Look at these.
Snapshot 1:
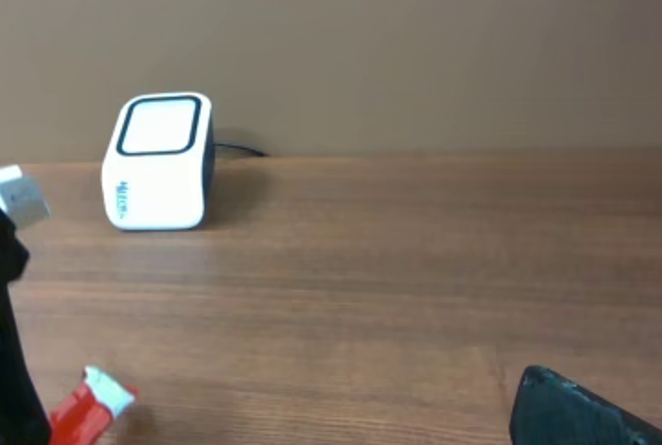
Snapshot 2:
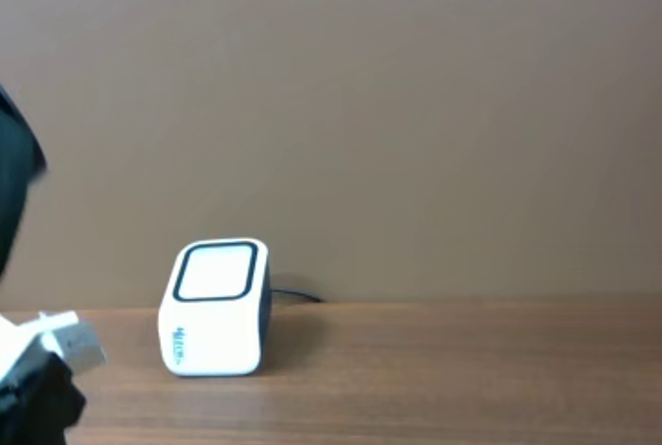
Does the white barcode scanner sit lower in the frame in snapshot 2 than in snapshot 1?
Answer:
yes
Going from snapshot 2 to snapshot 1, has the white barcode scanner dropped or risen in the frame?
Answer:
risen
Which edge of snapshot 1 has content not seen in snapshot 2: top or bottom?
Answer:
bottom
